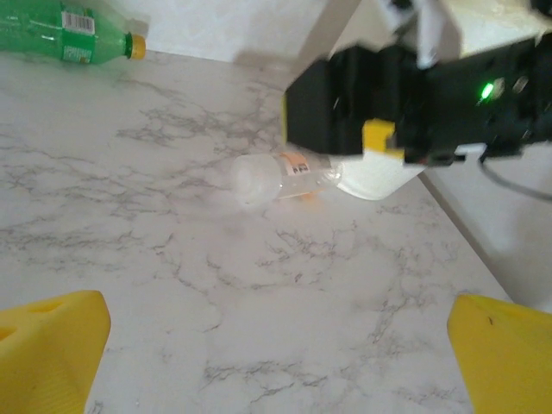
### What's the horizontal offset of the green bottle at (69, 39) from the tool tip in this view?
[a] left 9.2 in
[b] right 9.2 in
[a] left 9.2 in

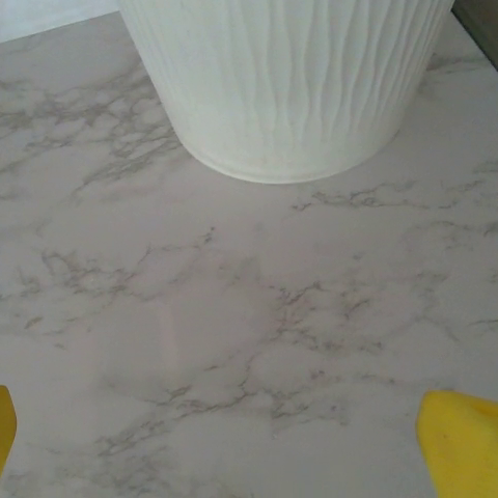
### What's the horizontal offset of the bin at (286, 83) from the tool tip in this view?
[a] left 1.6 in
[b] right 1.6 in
[b] right 1.6 in

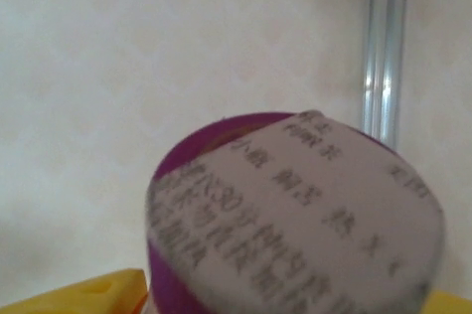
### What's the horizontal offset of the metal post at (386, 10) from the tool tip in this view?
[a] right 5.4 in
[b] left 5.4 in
[a] right 5.4 in

